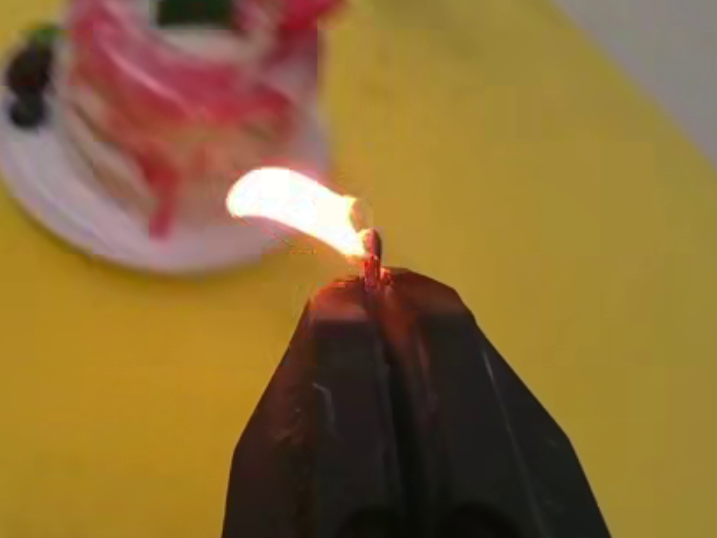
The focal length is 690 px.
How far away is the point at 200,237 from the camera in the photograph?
22.1cm

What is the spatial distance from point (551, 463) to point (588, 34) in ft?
1.289

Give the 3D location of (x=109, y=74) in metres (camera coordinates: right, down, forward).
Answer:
(-0.070, -0.055, 0.184)

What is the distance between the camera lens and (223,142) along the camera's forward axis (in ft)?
0.641

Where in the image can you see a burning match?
(362, 251)

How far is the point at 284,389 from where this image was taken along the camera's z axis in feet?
0.238

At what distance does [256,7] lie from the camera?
0.609ft

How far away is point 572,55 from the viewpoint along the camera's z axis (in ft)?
1.228

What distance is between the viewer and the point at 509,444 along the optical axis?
0.066 meters

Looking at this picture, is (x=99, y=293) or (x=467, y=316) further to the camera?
(x=99, y=293)

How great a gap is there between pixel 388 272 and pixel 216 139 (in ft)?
0.378

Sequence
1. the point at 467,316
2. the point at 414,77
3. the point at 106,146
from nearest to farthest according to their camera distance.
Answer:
the point at 467,316, the point at 106,146, the point at 414,77

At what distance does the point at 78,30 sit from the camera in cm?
18.9

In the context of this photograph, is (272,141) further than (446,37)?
No

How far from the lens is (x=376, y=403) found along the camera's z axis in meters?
0.069

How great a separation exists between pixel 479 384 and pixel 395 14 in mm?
298

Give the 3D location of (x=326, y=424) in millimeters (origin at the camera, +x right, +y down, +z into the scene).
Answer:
(-3, 15, 66)
